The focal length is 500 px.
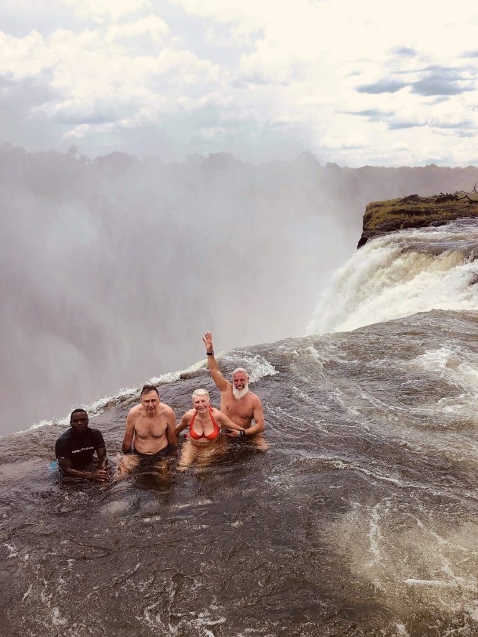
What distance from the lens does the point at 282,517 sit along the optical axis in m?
5.73

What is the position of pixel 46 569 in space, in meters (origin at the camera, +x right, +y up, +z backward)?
(-1.94, -2.53, -5.06)

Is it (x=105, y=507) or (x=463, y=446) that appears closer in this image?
(x=105, y=507)

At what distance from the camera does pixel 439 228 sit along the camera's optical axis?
27.7m

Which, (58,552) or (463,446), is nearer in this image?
(58,552)

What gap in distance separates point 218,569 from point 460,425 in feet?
15.7

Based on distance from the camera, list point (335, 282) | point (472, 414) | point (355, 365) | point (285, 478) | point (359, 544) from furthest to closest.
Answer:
point (335, 282), point (355, 365), point (472, 414), point (285, 478), point (359, 544)

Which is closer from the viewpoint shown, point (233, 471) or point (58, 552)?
point (58, 552)

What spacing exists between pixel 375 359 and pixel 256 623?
312 inches

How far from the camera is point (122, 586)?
479 centimetres

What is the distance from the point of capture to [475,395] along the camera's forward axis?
29.5ft

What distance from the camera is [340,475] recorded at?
6633 mm

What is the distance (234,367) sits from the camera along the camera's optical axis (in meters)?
11.5

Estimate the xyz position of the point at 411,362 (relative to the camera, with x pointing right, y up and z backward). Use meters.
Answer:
(3.74, -0.97, -10.91)

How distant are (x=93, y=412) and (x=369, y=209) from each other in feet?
107

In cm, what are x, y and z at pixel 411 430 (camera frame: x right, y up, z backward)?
(270, -175, -787)

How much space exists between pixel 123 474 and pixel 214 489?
1.35 m

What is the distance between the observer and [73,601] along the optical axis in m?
4.63

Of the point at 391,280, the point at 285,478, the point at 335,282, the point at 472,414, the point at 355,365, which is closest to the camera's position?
the point at 285,478

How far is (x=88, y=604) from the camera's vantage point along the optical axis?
458cm

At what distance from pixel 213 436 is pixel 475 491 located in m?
3.58

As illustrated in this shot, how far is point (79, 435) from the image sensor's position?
682 centimetres

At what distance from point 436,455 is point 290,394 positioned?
10.9 feet
